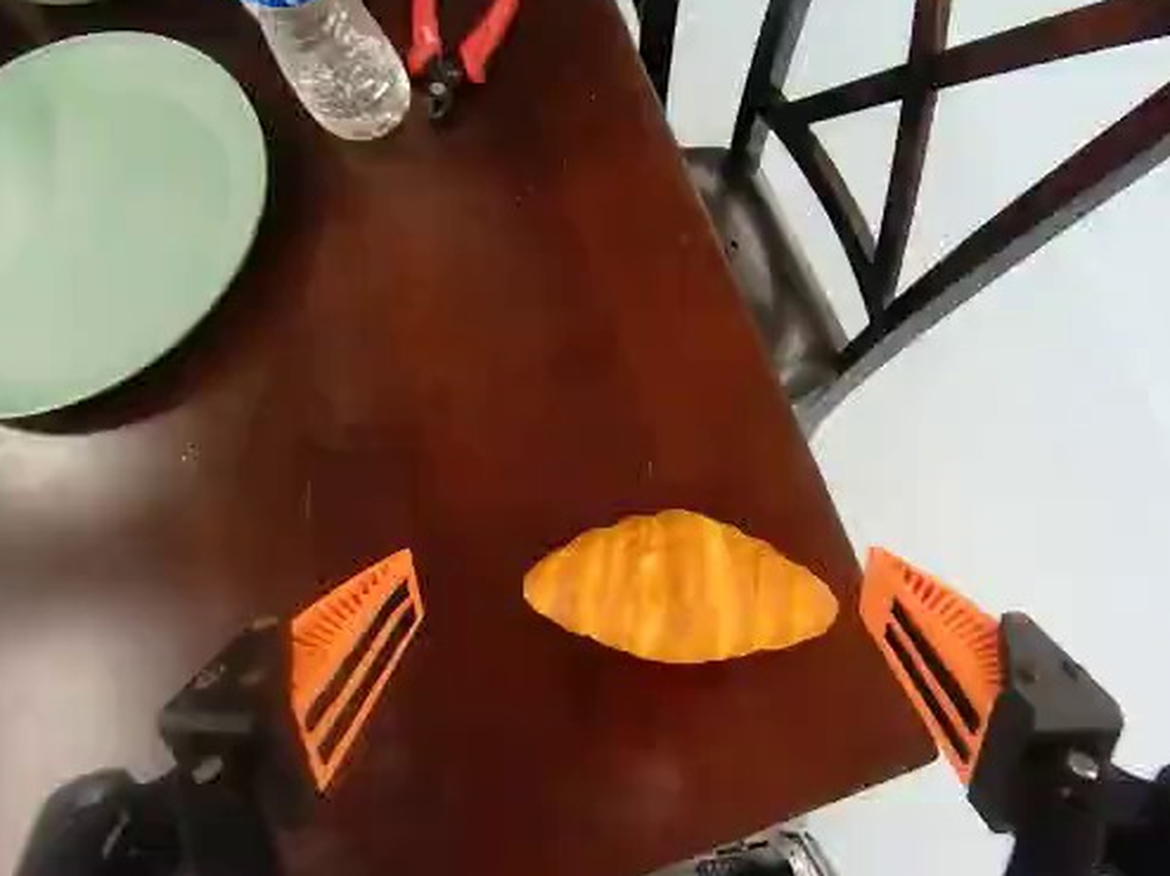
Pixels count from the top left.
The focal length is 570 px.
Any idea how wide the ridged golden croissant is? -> 2.5 inches
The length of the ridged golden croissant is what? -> 4.7 inches
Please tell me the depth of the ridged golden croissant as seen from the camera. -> 9.5 inches
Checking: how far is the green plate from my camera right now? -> 13.0 inches
